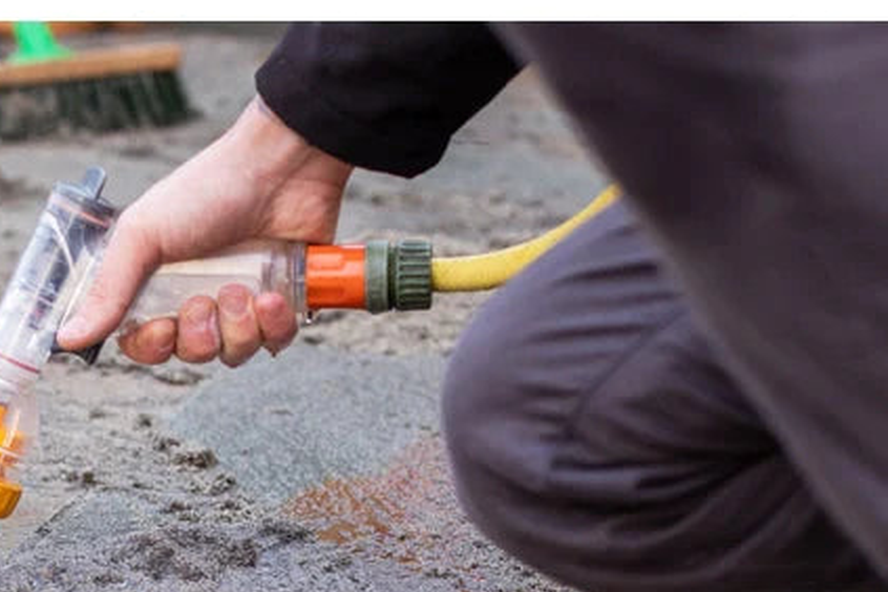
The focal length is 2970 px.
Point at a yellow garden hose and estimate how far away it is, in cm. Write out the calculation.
Position in the image: (506, 257)
Edges: (435, 290), (618, 194)
Apparent span = sqrt((618 - 435)^2 + (290 - 194)^2) = 207 px
Actual span: about 13.0 cm
Distance = focal length * actual span / apparent span = 2970 * 13.0 / 207 = 186.5 cm
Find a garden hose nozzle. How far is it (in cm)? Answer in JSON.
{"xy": [7, 362], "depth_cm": 180.8}
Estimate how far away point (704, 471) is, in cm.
165.7
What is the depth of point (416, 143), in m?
1.82
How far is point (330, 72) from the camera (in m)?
1.79
